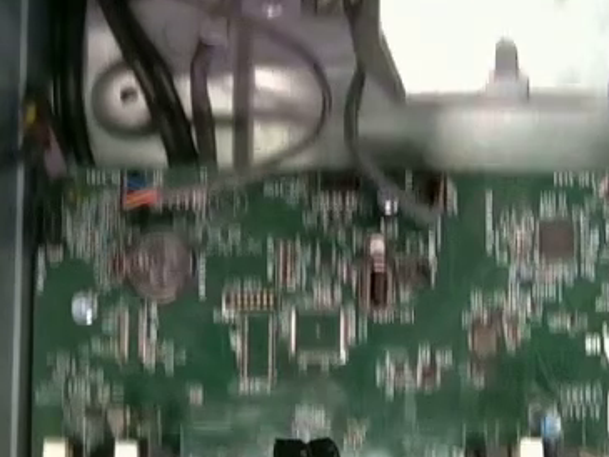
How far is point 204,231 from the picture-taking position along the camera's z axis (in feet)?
0.670

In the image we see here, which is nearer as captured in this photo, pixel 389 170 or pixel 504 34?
pixel 504 34

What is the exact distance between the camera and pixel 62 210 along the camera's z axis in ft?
0.661

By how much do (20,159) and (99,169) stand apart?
0.138ft

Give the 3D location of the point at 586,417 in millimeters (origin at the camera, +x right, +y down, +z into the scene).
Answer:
(87, 58, 212)

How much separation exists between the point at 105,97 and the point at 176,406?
10.3 cm

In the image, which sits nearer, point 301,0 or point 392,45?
point 392,45

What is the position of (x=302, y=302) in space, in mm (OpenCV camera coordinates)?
(-1, 23, 207)

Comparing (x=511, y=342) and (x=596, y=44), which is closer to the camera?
(x=596, y=44)

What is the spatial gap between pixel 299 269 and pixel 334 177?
3.0cm

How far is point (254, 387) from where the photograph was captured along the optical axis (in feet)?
0.677

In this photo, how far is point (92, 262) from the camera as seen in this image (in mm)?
203

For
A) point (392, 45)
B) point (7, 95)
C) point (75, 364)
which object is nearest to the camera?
point (392, 45)

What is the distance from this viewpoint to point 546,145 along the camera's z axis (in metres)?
0.223

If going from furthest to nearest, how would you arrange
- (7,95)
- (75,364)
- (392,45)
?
1. (75,364)
2. (7,95)
3. (392,45)

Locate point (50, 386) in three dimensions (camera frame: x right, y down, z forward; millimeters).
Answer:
(-79, 49, 203)

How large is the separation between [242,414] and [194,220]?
6.1 centimetres

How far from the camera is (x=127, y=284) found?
0.666 feet

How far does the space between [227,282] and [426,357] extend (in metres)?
0.065

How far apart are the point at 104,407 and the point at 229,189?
0.256 ft

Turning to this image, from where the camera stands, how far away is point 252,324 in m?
0.206

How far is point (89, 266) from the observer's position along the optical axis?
0.203 metres

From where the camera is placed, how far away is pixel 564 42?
126 mm
